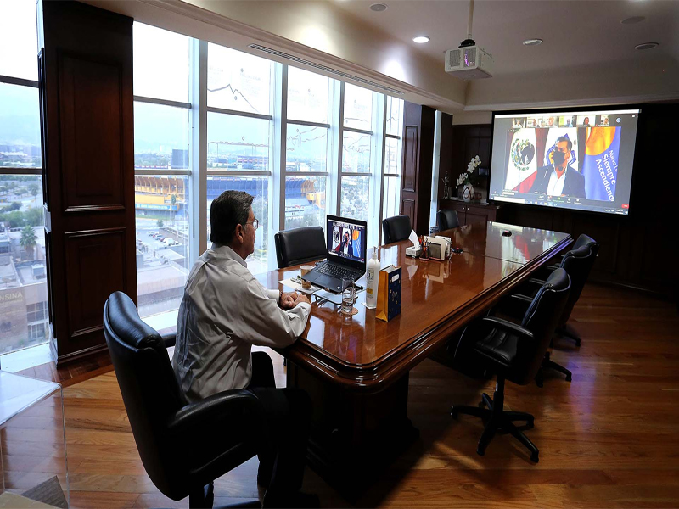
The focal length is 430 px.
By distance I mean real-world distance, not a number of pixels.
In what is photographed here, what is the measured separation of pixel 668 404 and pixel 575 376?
0.56m

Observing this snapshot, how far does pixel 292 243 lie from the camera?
306cm

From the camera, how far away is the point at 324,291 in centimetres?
227

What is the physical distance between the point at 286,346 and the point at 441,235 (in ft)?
9.49

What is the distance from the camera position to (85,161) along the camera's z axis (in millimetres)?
2902

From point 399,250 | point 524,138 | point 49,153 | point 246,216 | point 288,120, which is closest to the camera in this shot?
point 246,216

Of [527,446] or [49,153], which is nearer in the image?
[527,446]

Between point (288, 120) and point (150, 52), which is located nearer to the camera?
point (150, 52)

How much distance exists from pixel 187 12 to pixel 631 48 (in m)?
4.71

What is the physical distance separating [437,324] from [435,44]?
13.1ft

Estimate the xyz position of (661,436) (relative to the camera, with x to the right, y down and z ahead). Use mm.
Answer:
(1881, 1063, 2502)

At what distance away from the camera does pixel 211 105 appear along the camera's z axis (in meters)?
4.30

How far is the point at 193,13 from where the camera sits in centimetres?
282

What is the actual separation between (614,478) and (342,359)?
1640 millimetres

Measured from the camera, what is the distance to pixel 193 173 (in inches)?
166

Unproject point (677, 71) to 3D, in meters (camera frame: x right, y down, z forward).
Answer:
(3.81, -2.06, 4.83)

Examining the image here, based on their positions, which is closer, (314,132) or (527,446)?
(527,446)

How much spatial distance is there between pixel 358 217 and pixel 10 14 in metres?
4.57

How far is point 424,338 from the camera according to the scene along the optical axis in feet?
5.91

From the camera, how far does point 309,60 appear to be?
155 inches

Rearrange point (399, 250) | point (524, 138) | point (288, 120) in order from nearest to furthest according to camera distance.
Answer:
1. point (399, 250)
2. point (288, 120)
3. point (524, 138)

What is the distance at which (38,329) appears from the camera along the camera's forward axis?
327 centimetres

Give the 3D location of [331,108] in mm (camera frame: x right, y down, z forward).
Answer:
(-108, -1964, 5746)
